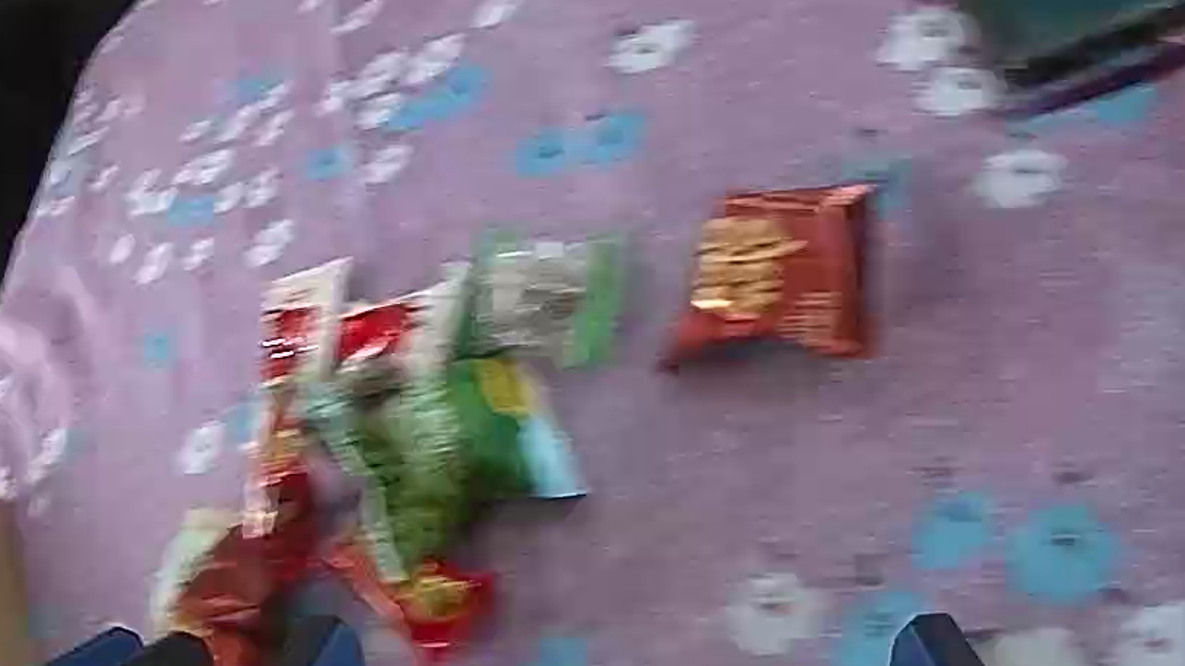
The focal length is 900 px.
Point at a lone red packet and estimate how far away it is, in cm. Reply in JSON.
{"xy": [769, 277], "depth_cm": 19.3}
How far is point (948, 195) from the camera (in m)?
0.207
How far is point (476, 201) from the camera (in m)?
0.301
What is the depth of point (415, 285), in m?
0.299
